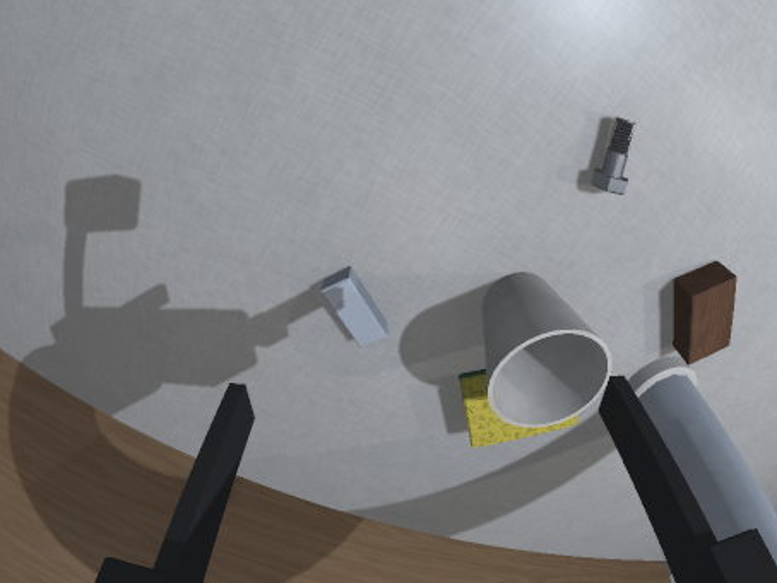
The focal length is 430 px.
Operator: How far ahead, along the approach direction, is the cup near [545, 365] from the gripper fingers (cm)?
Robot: Approx. 15.3cm
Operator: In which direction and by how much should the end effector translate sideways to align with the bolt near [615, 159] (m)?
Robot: Right 0.137m
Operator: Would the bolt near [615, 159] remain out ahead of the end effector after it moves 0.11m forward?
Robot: Yep
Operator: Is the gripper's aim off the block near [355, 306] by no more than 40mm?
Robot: Nope
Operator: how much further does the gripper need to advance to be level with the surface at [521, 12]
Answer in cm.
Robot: Approx. 18.8cm
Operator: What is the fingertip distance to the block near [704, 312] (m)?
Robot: Approx. 0.309m
